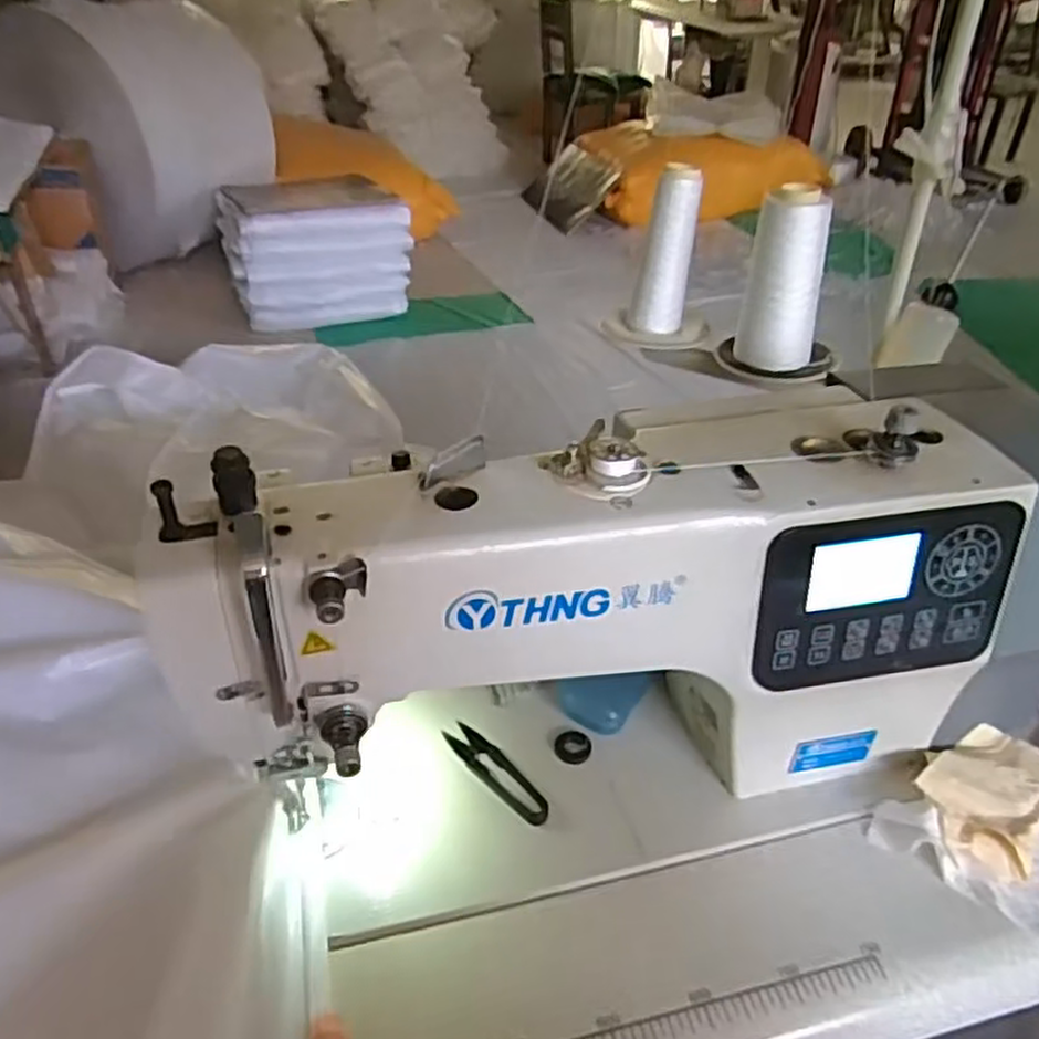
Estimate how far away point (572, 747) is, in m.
0.577
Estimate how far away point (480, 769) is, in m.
0.565
